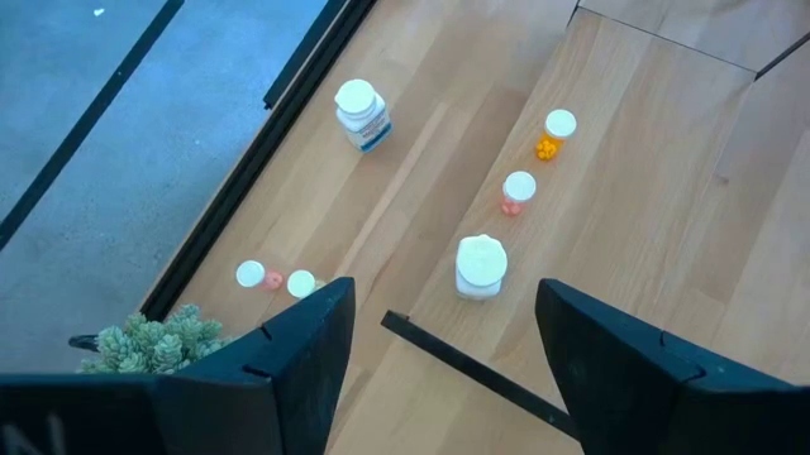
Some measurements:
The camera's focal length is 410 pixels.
### Is the plant inside 8.8 inches of the manipulator's finger tips? Write 1 for yes and 0 for no.
0

### What distance along the pointing axis separates the jaws from the white bottle at (363, 119), in inches?
About 13.8 inches.

### For alignment with the white bottle at (363, 119), is a left correction of the hand required? Write 1 for yes and 0 for no.
1

### Is it an upward or downward move in the gripper's image to point at the white bottle at (363, 119)?
It has to go up to point at the white bottle at (363, 119).

